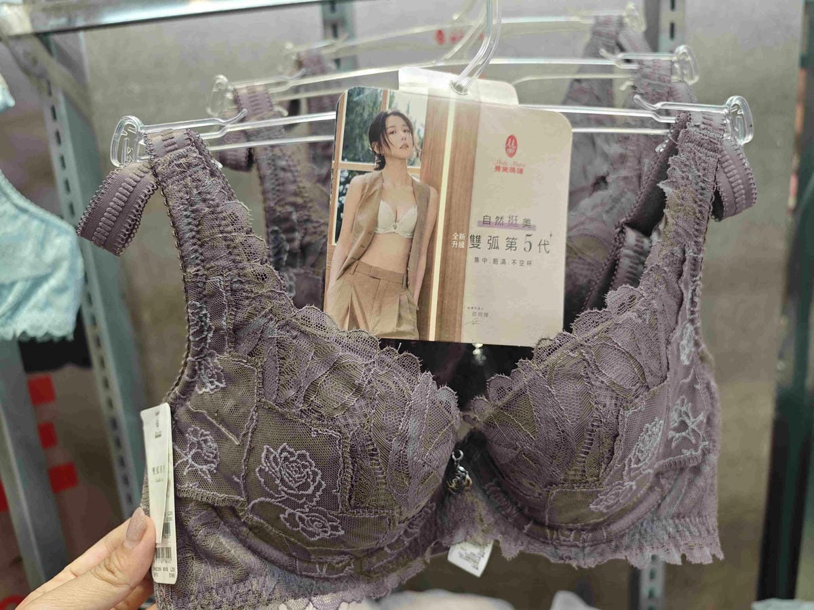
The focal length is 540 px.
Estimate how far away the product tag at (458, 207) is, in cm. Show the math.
Endpoints: (446, 73), (446, 342)
Actual size ≈ 13.5 cm
Apparent size = 342 - 73 = 269 px
Depth = focal length × actual size / apparent size = 540 × 13.5 / 269 = 27.1 cm
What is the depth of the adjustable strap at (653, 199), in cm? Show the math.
Endpoints: (705, 115), (600, 308)
Actual size ≈ 11.6 cm
Apparent size = √((705 - 600)² + (308 - 115)²) = 220 px
Depth = focal length × actual size / apparent size = 540 × 11.6 / 220 = 28.5 cm
